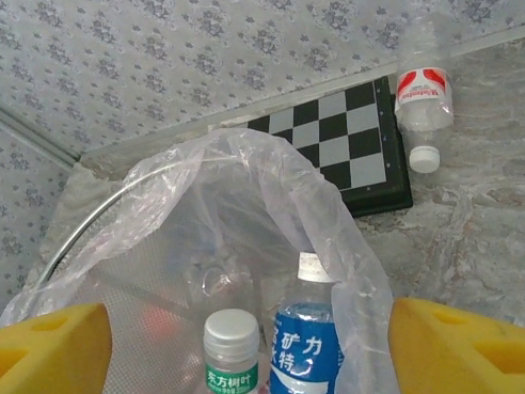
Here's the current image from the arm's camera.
The off-center distance of the bag seen at (231, 195) from the gripper centerline is 1 centimeter to the left.
Relative to the camera, the bag seen at (231, 195) sits at a depth of 30 centimeters.
